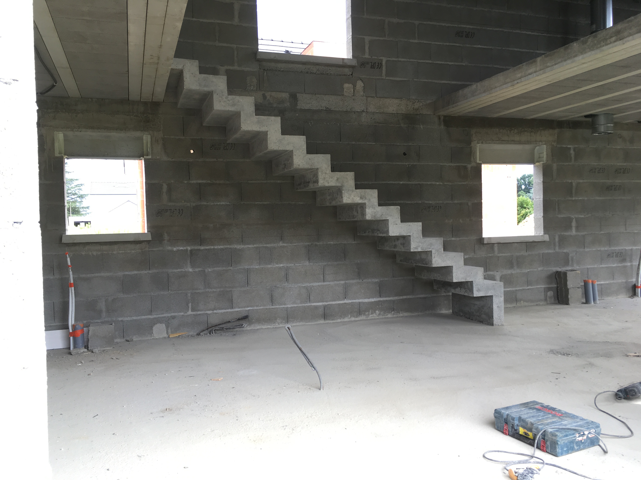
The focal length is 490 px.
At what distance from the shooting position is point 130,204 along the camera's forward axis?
226 inches

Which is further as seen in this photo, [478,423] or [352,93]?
[352,93]

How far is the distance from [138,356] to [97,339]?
0.66 metres

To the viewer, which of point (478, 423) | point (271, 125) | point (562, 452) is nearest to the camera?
point (562, 452)

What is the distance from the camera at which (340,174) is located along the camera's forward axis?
5.30 meters

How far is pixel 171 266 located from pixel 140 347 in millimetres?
985

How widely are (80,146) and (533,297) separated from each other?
642cm

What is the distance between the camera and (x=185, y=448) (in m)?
2.93

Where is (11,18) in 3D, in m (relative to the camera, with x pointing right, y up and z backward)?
(-0.84, 0.60, -1.33)

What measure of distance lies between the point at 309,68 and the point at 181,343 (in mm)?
3671

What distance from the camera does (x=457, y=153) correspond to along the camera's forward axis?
22.5 ft

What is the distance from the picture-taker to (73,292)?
5312 millimetres

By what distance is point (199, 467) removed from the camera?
2701 millimetres

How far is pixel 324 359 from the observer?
4.75m

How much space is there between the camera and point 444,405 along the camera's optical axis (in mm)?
3516

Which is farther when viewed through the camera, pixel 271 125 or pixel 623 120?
pixel 623 120

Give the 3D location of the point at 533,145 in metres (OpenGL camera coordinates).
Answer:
(3.14, 1.39, -7.25)

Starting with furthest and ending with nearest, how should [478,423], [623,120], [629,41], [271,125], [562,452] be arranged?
[623,120] → [271,125] → [629,41] → [478,423] → [562,452]

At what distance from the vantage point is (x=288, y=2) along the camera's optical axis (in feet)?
20.8

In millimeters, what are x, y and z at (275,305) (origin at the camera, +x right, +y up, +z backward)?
(-565, -824, -6160)

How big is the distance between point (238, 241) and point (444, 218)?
9.38 ft

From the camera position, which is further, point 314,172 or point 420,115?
point 420,115

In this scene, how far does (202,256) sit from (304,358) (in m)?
1.95
